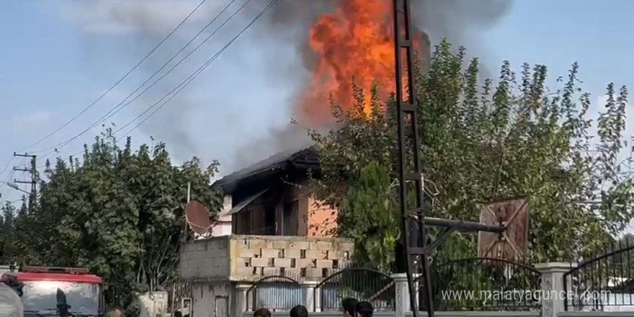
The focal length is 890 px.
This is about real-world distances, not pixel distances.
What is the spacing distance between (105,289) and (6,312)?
21159 mm

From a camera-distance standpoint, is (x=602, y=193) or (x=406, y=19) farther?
(x=602, y=193)

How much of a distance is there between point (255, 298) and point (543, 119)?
27.5 ft

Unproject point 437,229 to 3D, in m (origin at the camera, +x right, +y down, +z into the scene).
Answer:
(2.74, 1.61, 20.11)

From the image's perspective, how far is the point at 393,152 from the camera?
2253cm

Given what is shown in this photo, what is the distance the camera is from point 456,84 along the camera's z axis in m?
22.3

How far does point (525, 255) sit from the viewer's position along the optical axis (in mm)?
16781

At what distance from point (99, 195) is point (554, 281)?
60.4 feet

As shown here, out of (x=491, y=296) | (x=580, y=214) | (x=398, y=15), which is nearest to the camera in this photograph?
(x=398, y=15)

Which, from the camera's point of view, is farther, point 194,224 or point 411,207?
point 194,224

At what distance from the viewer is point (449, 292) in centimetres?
1540

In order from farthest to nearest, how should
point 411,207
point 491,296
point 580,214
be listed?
point 580,214, point 411,207, point 491,296

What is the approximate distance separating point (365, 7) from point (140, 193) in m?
9.33

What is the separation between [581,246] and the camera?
20.8 metres

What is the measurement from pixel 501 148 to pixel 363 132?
3.56 meters

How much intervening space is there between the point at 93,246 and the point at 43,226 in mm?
5254

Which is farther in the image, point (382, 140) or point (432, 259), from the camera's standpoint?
point (382, 140)

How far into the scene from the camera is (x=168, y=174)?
2862 cm

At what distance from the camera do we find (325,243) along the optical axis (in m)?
20.7

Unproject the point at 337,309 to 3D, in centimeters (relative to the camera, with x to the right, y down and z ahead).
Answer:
(41, 302, 1772)

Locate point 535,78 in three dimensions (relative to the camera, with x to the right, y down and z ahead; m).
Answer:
(5.48, -2.00, 22.19)

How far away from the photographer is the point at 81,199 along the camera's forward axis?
28641mm

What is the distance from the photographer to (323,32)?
2877cm
